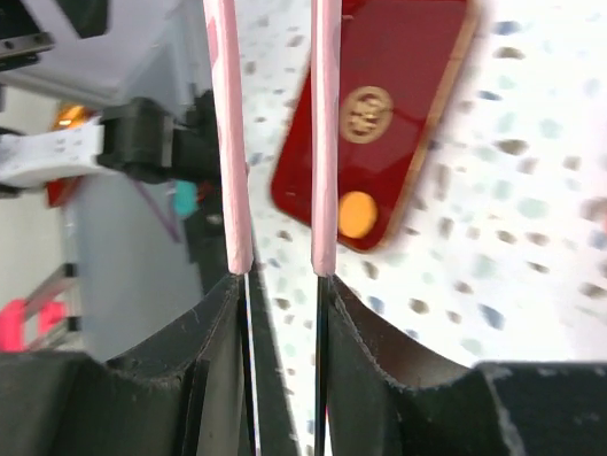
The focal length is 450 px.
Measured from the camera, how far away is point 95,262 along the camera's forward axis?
0.829 metres

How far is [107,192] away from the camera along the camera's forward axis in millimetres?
826

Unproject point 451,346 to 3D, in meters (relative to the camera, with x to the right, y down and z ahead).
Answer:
(0.117, 0.094, 0.362)

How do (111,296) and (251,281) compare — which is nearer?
(251,281)

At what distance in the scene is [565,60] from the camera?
32.5 cm

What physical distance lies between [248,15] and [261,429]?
50.8 cm

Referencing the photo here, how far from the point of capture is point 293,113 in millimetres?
483

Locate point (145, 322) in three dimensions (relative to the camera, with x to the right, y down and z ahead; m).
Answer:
(-0.243, 0.144, 0.683)

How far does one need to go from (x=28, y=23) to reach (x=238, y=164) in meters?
0.291

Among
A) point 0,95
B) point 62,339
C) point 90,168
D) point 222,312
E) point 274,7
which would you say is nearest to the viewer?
point 222,312

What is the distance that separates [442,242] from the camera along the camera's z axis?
0.376 meters

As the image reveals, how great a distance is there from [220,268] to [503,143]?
1.168 ft

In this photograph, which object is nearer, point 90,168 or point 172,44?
point 90,168

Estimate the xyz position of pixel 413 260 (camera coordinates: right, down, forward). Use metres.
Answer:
(0.094, 0.028, 0.392)

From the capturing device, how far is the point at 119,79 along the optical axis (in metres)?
0.811

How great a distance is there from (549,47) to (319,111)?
0.306 metres

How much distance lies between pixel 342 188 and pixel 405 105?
0.324ft

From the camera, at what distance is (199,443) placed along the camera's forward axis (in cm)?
6.3

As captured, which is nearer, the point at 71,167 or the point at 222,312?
the point at 222,312

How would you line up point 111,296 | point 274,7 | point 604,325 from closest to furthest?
point 604,325, point 274,7, point 111,296

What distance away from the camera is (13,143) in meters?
0.561

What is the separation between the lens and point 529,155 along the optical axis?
336 millimetres

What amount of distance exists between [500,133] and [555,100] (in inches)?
1.67
